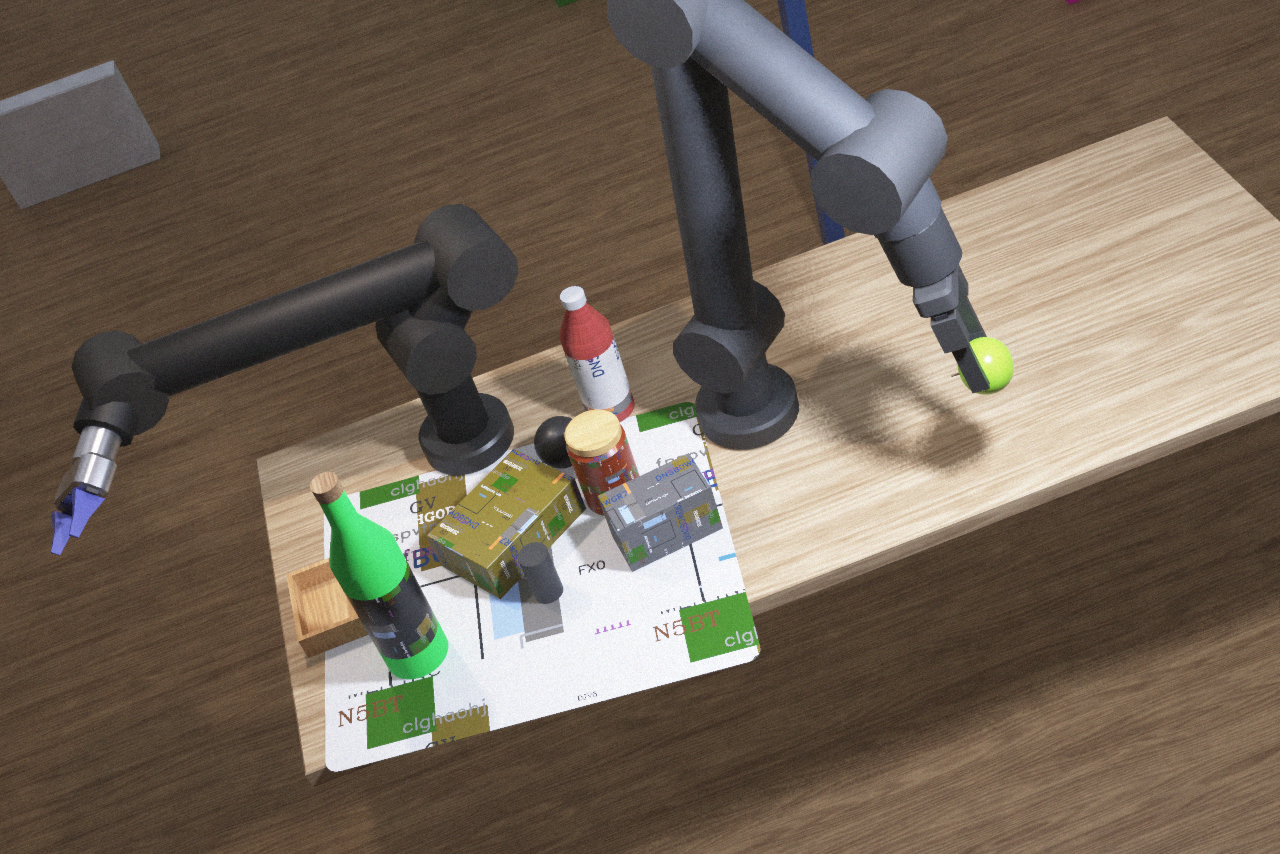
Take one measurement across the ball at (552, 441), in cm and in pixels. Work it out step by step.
Physical size ≈ 6.1 cm
Edges: (552, 417), (552, 466)
Size in pixels = 466 − 417 = 49 px
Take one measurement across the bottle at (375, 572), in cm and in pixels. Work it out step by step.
Physical size ≈ 7.4 cm
Edges: (344, 590), (404, 557)
Size in pixels = √((404 − 344)² + (590 − 557)²) = 68 px
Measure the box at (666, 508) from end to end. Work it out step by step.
Physical size ≈ 12.6 cm
Edges: (612, 535), (710, 488)
Size in pixels = √((710 − 612)² + (535 − 488)²) = 109 px
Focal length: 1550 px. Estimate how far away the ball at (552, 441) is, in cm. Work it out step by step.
Distance from the camera = focal length × physical size / size in pixels = 1550 × 6.1 / 49 = 193.0 cm
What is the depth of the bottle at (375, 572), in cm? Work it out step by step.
Distance from the camera = focal length × physical size / size in pixels = 1550 × 7.4 / 68 = 168.7 cm
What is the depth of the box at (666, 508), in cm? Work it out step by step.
Distance from the camera = focal length × physical size / size in pixels = 1550 × 12.6 / 109 = 179.2 cm
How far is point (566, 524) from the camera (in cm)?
189.7
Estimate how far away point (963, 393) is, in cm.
191.1
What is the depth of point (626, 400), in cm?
200.1
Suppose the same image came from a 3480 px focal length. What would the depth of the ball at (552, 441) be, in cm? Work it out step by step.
Distance from the camera = focal length × physical size / size in pixels = 3480 × 6.1 / 49 = 433.2 cm
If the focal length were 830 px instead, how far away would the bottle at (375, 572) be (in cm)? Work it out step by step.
Distance from the camera = focal length × physical size / size in pixels = 830 × 7.4 / 68 = 90.3 cm
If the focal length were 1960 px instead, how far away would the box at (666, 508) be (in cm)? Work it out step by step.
Distance from the camera = focal length × physical size / size in pixels = 1960 × 12.6 / 109 = 226.6 cm
